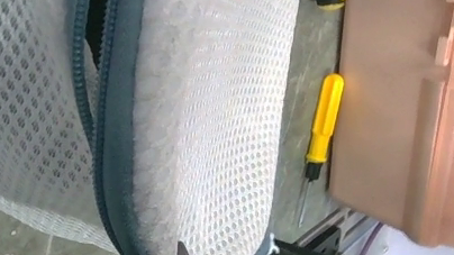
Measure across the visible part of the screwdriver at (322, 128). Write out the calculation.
Physical span ≈ 14.8 cm
Edge pixels: (300, 225), (336, 73)
Span in pixels = √((336 - 300)² + (225 - 73)²) = 156 px
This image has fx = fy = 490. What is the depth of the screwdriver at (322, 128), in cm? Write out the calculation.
Distance from the camera = focal length × physical span / span in pixels = 490 × 14.8 / 156 = 46.5 cm
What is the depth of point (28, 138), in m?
0.124
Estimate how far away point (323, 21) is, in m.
0.421
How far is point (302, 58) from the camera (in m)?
0.415
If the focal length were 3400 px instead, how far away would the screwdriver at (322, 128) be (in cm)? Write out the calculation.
Distance from the camera = focal length × physical span / span in pixels = 3400 × 14.8 / 156 = 322.6 cm
